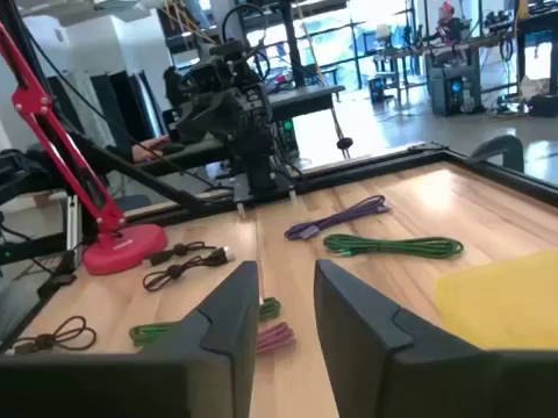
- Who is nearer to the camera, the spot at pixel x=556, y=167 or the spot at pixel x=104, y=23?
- the spot at pixel x=556, y=167
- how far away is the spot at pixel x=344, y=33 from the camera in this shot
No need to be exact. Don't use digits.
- sixteen feet
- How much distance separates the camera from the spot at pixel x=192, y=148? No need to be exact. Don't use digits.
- four feet
